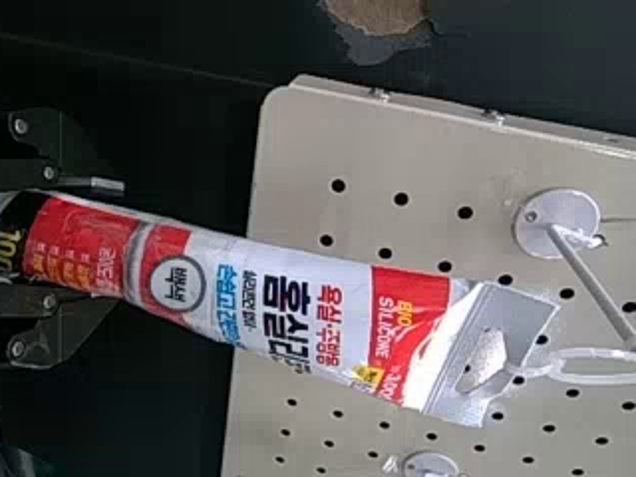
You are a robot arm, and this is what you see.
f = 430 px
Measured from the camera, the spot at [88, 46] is 23 centimetres away.
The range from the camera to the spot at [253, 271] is 11 centimetres.
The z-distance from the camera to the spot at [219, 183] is 25 centimetres.
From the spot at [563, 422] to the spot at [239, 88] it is 25 centimetres.
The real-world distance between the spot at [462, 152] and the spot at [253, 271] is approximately 12 centimetres.
